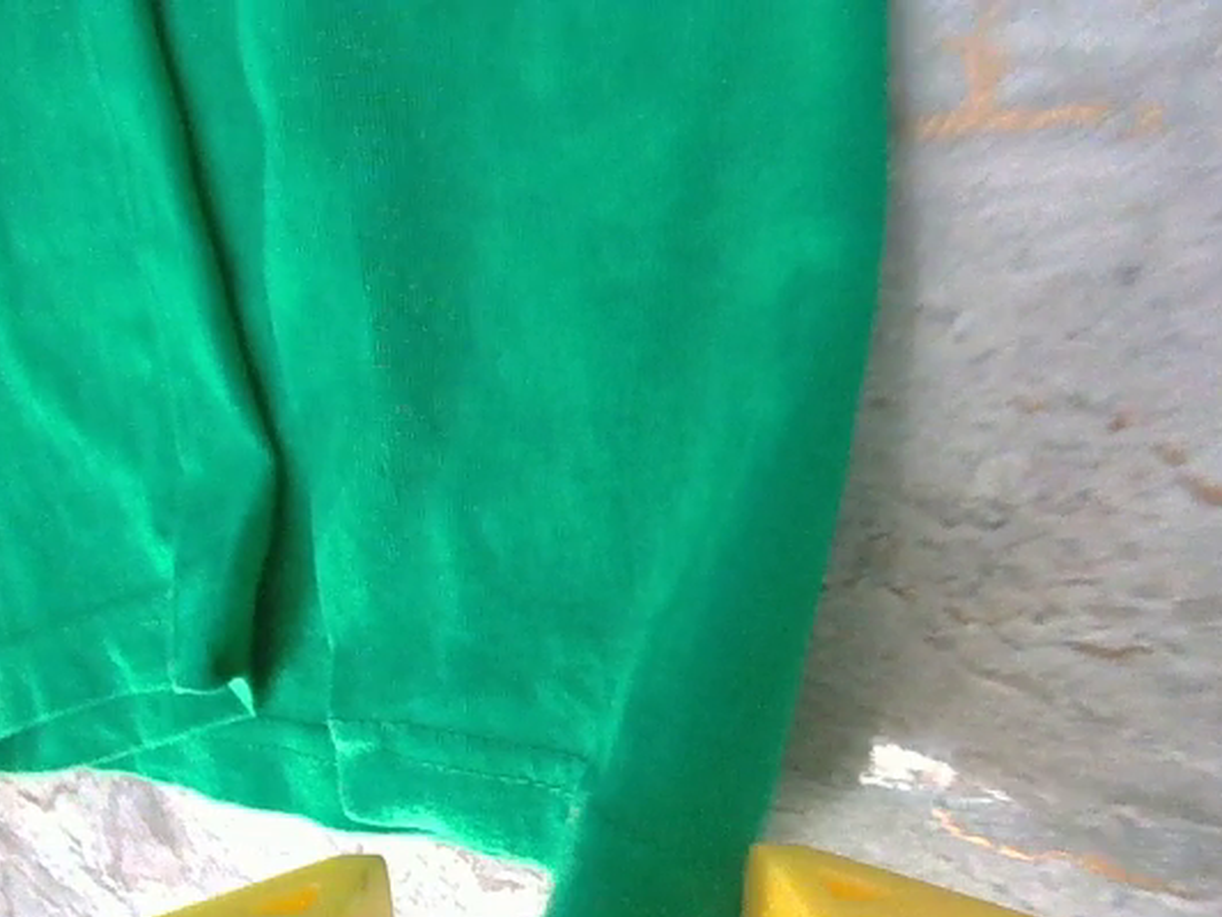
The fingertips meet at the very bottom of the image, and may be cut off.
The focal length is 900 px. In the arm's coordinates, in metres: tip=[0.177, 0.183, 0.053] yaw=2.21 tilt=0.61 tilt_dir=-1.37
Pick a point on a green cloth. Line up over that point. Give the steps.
Green cloth: at (364, 378)
Spot straight below the gripper: (668, 801)
Offset right in the image ≈ -0.061 m
Offset up in the image ≈ 0.053 m
Image right, in the arm's axes = (cos(yaw), sin(yaw)) = (cos(2.21), sin(2.21)) = (-0.597, 0.803)
Image up, in the arm's axes = (-sin(yaw), cos(yaw)) = (-0.803, -0.597)
Move = offset right × image right + offset up × image up = -0.061 × (-0.597, 0.803) + 0.053 × (-0.803, -0.597) = (-0.006, -0.081) m
Goal = tip + move = (0.177, 0.183) + (-0.006, -0.081) = (0.171, 0.102) m
Distance to move = √((-0.006)² + (-0.081)²) = 0.081 m
Lined up already (within 0.02 m)? 0.081 ≥ 0.02, so no
